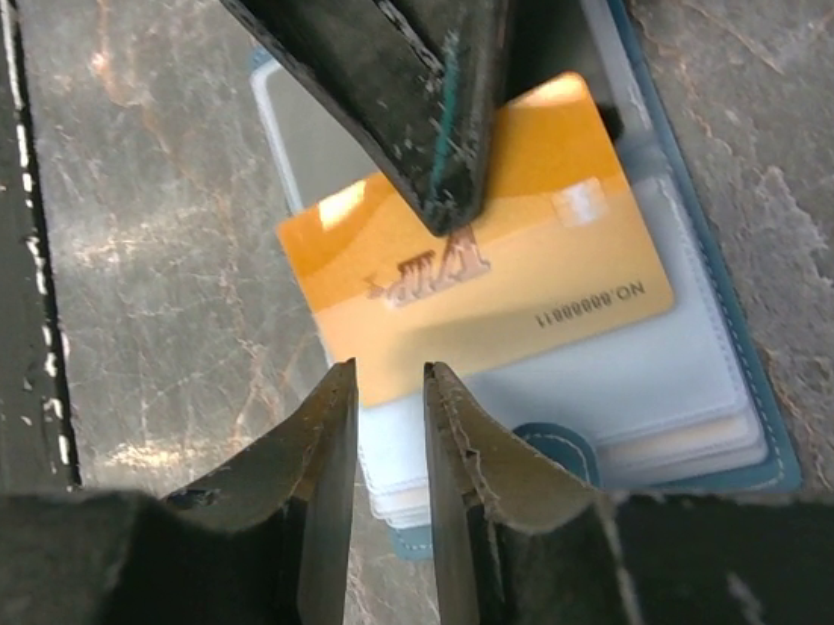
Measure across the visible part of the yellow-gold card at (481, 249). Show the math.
Actual size: about 8.3 cm
Opposite edges: (316, 320), (629, 186)
Apparent size = sqrt((629 - 316)^2 + (320 - 186)^2) = 340 px
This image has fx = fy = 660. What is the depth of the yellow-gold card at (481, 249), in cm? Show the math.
Distance = focal length * actual size / apparent size = 660 * 8.3 / 340 = 16.1 cm
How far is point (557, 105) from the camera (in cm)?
13.6
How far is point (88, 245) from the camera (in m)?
0.25
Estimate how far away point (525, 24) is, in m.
0.15
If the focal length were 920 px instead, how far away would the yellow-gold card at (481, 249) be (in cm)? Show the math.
Distance = focal length * actual size / apparent size = 920 * 8.3 / 340 = 22.5 cm
